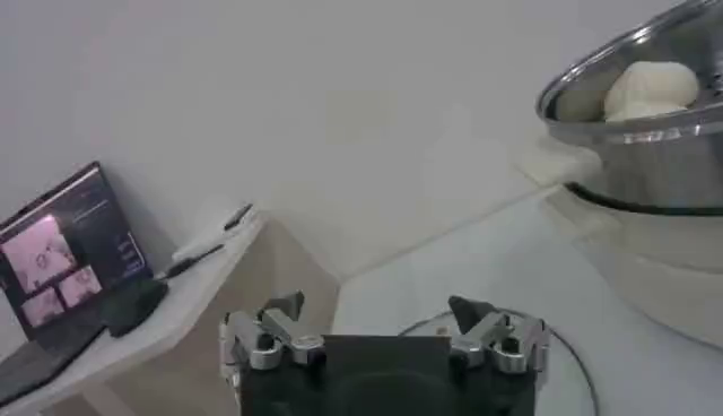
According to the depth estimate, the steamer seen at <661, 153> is nine inches from the camera.
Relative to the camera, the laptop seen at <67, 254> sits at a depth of thirty inches.
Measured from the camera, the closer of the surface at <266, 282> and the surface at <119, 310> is the surface at <119, 310>.
